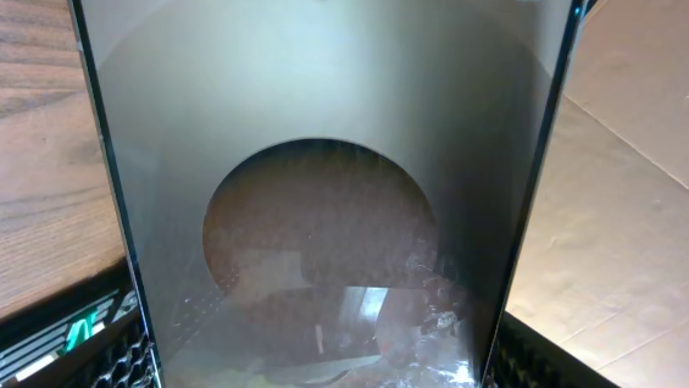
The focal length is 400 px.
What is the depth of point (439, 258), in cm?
8.7
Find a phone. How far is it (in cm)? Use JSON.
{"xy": [326, 104], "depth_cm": 7.7}
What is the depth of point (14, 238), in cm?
22.9
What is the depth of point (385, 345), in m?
0.096
